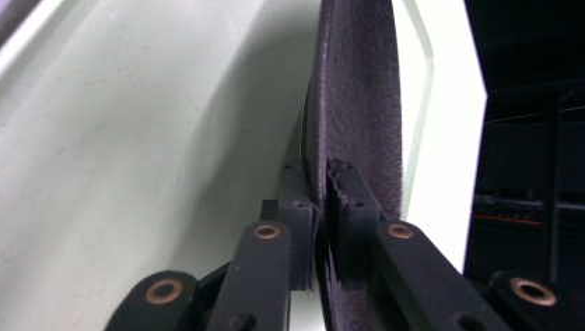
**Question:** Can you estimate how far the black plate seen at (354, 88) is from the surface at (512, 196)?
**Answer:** Close to 1855 millimetres.

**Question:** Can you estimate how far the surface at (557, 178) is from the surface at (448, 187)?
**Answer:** Close to 1171 millimetres.

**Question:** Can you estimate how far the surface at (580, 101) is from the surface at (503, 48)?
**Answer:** Close to 352 millimetres.

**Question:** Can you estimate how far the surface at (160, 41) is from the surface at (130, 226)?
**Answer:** Close to 69 millimetres.

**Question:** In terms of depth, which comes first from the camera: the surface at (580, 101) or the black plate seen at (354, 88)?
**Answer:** That would be the black plate seen at (354, 88).

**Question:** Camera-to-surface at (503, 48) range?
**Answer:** About 1263 millimetres from the camera.

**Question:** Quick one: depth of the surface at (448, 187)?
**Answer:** I'd estimate 412 millimetres.

